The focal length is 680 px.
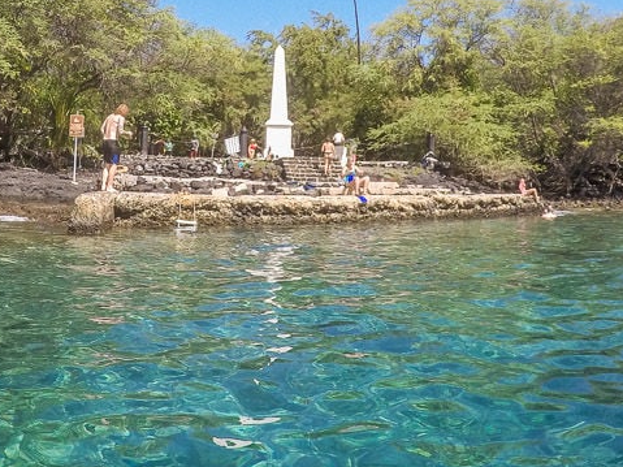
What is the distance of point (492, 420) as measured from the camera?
15.3 ft

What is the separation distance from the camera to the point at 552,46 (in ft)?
115

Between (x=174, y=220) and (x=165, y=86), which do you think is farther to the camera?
(x=165, y=86)

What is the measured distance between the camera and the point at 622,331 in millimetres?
7452

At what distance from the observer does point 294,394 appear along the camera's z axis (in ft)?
16.0

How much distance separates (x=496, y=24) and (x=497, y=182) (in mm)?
11743

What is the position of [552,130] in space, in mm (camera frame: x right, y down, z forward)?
(11558, -5220, 34956)

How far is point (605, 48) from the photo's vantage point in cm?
3247

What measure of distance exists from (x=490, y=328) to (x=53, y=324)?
4266 mm

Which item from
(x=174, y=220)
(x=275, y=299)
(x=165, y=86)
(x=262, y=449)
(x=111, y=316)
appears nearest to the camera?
(x=262, y=449)

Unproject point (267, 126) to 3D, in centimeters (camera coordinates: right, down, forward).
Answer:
(-192, -454, 2840)

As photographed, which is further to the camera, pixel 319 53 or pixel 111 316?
pixel 319 53

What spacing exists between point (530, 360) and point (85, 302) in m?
4.48

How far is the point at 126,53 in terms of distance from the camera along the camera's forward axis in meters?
23.7

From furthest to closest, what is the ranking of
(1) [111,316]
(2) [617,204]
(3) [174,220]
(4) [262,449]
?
(2) [617,204], (3) [174,220], (1) [111,316], (4) [262,449]

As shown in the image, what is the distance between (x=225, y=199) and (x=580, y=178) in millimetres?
24919

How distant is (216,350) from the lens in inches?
228

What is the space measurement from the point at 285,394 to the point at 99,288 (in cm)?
427

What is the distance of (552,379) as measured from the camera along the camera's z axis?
18.4 feet

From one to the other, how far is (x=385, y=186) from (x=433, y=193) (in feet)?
5.49

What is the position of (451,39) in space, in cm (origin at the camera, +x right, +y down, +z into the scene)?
(780, -1103, 3868)

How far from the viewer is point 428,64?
3960cm

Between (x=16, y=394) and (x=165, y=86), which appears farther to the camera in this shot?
(x=165, y=86)
